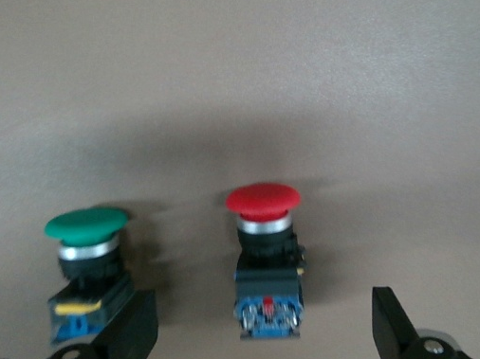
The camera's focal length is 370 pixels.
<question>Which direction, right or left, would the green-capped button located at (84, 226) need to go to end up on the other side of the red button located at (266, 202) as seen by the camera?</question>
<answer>right</answer>
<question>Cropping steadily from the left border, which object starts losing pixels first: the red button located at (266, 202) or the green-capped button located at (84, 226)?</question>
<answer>the green-capped button</answer>
